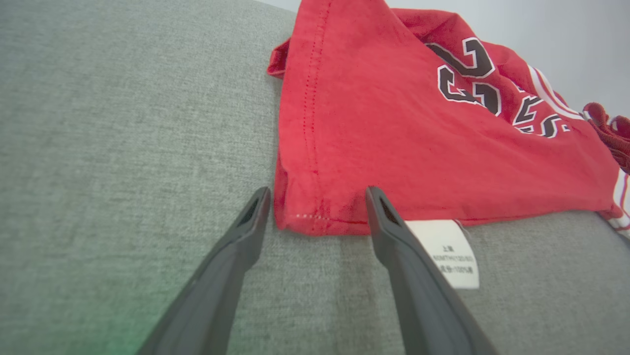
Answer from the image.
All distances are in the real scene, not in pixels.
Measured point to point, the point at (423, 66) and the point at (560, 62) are 68.0 centimeters apart.
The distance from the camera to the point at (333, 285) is 8.9 centimeters.
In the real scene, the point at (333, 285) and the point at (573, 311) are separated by 14.7 centimeters, point to point.
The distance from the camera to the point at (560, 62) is 56.7 centimeters.
